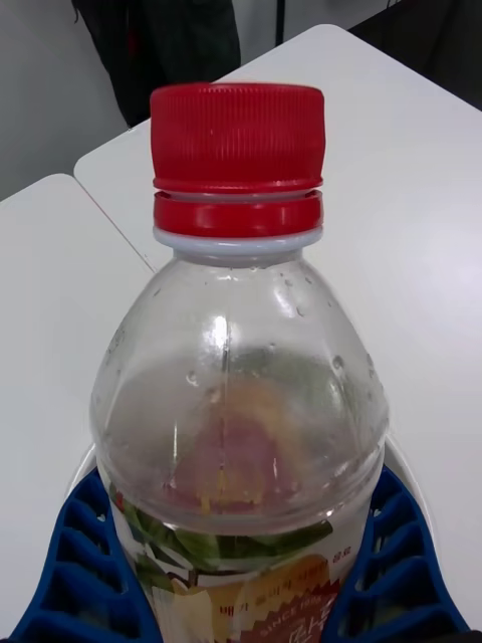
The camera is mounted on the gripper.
point (26, 169)-point (134, 254) closer to camera ... Point (134, 254)
depth of point (461, 168) ... 0.61 meters
point (415, 17) z-depth ... 2.04 meters
point (246, 38) to point (134, 254) dist ... 1.59 meters
point-to-point distance point (26, 169)–point (415, 17) ... 2.09 meters
Distance (point (461, 168), point (243, 32)) ... 1.46 meters
camera depth of point (243, 32) ... 1.64 meters
lens-to-point (62, 157) distance ... 1.52 meters
